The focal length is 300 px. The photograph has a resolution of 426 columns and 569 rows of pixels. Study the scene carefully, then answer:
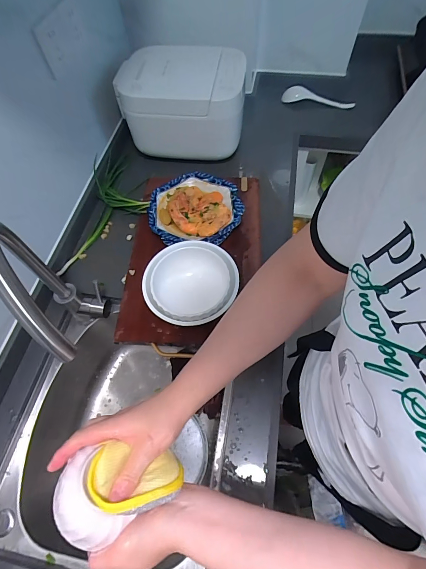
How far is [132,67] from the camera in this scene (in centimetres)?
76.6

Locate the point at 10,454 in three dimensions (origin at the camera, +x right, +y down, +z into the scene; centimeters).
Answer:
(-37.9, 31.8, 56.7)

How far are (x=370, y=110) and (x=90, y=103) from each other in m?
0.820

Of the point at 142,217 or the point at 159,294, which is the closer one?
the point at 159,294

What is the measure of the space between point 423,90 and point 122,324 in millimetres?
568

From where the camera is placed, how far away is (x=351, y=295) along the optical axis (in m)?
0.262

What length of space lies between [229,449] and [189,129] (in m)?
0.717

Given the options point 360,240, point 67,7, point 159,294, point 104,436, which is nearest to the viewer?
point 360,240

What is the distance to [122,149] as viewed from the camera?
2.807 feet

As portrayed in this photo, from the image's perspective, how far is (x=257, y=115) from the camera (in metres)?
0.947

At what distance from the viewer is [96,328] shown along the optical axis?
70.2 centimetres

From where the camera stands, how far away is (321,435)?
40.8 centimetres

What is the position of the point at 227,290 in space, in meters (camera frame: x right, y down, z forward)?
(0.026, 0.011, 0.554)

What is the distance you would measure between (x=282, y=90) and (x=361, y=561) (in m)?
1.099

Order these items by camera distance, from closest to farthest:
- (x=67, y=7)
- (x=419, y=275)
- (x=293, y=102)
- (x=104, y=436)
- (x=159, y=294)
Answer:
(x=419, y=275) < (x=104, y=436) < (x=159, y=294) < (x=67, y=7) < (x=293, y=102)

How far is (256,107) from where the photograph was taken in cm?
93.0

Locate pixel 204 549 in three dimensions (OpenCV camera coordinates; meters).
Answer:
(-0.009, 0.253, 0.290)

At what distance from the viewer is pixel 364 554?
0.885 ft

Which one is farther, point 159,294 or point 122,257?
point 122,257

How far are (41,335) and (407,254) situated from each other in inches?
13.58

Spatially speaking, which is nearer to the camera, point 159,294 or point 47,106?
point 159,294

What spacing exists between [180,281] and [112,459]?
0.325 m

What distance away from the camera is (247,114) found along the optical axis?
0.933m
